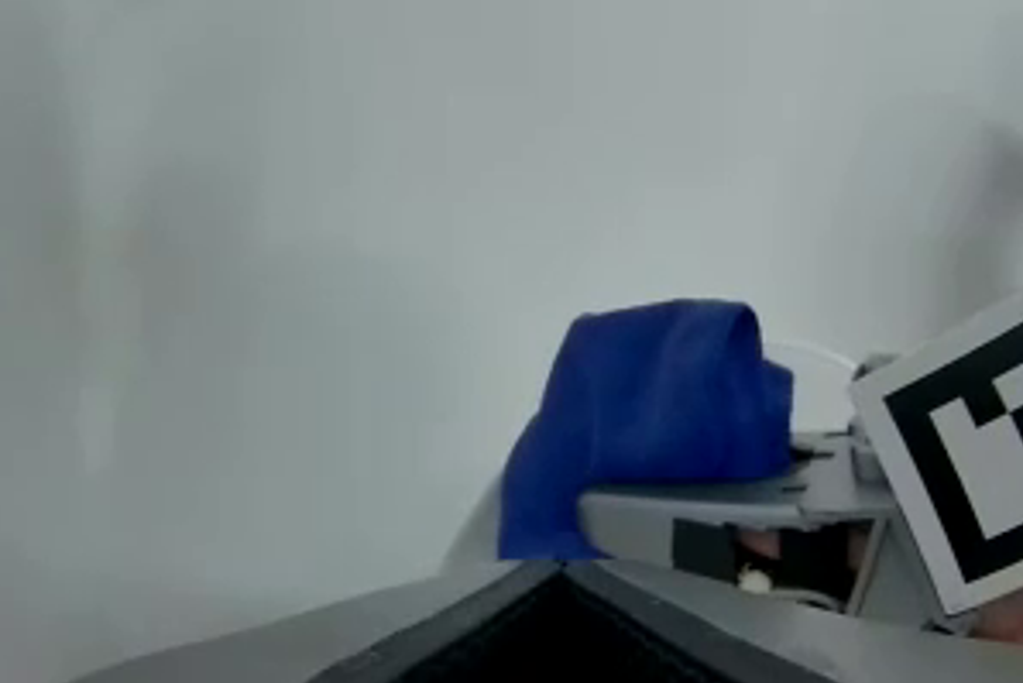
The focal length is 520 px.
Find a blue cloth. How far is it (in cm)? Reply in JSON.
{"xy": [660, 396], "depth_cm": 19.4}
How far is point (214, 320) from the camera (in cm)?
49.9
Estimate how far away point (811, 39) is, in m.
0.543
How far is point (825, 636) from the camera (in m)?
0.068
